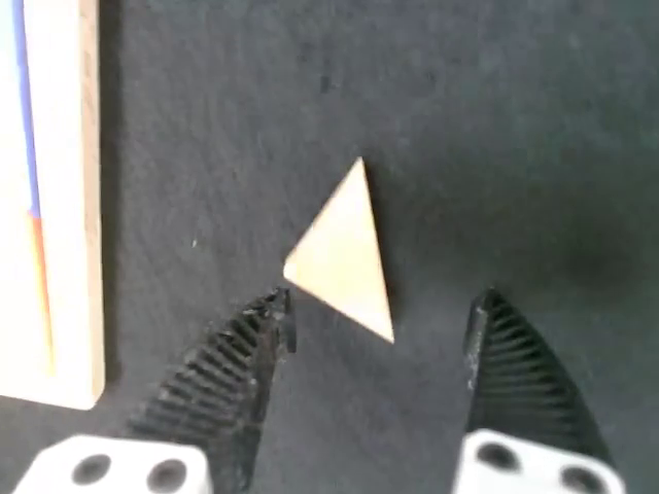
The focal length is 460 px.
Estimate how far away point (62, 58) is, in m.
0.10
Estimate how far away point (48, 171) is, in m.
0.11
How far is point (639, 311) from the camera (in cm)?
12.9
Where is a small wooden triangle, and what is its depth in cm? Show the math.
Pixel: (345, 258)
Endpoints: (285, 266), (379, 249)
Apparent size = √((379 - 285)² + (266 - 249)²) = 96 px
Real size ≈ 2.5 cm
Distance from the camera = focal length · real size / apparent size = 460 · 2.5 / 96 = 12.0 cm
